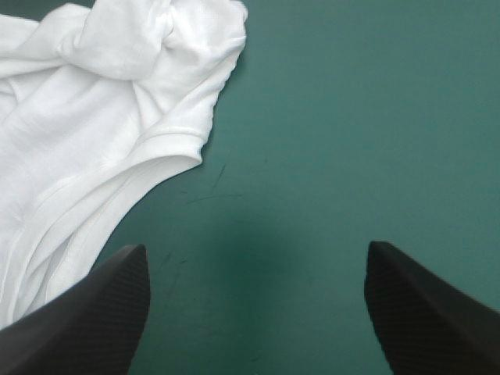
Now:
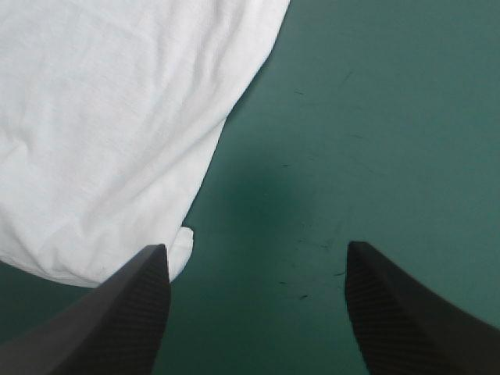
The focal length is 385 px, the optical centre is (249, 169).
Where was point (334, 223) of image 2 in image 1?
[236, 307]
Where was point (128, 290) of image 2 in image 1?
on the gripper
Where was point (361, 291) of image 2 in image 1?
on the gripper
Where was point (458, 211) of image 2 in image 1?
[345, 270]
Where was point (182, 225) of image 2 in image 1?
hidden
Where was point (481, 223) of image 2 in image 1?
hidden
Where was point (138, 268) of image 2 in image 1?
on the gripper
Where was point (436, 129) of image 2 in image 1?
[308, 199]
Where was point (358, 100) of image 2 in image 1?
[234, 188]
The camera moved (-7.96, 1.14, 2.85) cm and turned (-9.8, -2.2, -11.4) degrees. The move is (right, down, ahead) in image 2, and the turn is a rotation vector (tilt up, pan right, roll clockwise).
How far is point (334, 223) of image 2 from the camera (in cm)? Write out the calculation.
Same point in image 1: (236, 307)
Lens distortion: small
Corrected for the turn = (236, 307) rotated by (9.8, 2.2, 11.4) degrees = (232, 233)
Disparity in x = 232 - 334 = -102 px
Pixels from centre = 232 - 249 = -17 px
Depth = (focal length * move right - pixels from centre * move ahead) / disparity = (385 * (-7.96) - (-17) * 2.85) / (-102) = (-3064.6 - (-48.45)) / (-102) = -3016.15 / (-102) = 29.6 cm
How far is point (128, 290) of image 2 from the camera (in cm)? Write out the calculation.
Same point in image 1: it moves with the camera, so can't triangulate
Depth: about 9.0 cm
